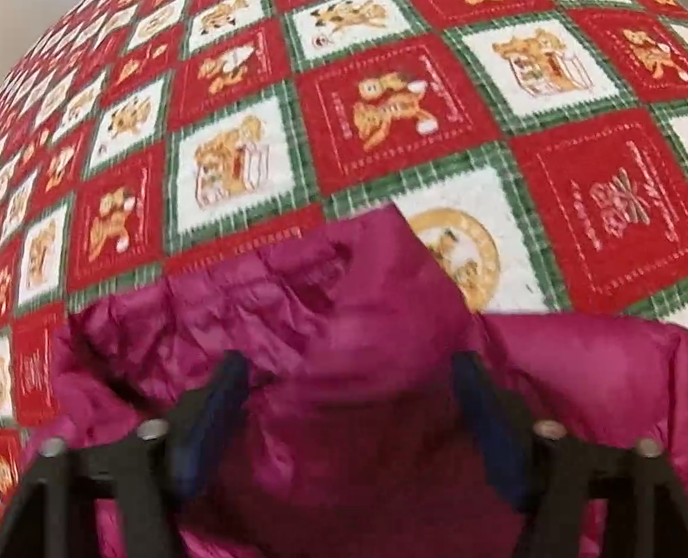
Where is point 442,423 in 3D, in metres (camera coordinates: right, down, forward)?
(0.031, 0.046, 0.108)

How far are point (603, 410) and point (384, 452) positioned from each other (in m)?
0.08

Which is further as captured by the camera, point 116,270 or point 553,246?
point 116,270

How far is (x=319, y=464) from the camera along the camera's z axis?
108 millimetres

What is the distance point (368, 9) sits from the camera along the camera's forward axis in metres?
0.20

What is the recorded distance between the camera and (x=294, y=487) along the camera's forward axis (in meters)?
0.11

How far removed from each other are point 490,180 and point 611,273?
6.6 centimetres

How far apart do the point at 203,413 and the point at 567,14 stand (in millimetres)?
282

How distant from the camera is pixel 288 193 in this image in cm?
17.1

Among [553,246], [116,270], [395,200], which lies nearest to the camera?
[553,246]

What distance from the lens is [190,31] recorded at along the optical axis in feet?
0.84

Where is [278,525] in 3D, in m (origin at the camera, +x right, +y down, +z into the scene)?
(-0.023, 0.089, 0.109)

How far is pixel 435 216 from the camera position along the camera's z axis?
0.15 metres

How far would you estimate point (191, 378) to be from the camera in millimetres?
146

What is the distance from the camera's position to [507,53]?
0.16m

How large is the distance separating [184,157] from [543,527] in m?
0.23

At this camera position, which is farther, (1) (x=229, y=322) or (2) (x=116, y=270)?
(2) (x=116, y=270)

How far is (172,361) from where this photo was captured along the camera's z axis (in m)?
0.15

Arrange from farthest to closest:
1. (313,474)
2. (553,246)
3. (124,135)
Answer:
(124,135)
(553,246)
(313,474)

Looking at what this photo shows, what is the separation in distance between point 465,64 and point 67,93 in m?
0.45

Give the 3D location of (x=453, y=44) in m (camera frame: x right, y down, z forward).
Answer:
(0.063, -0.134, 0.173)

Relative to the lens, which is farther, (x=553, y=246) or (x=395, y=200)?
(x=395, y=200)

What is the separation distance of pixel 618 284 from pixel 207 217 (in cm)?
19.6
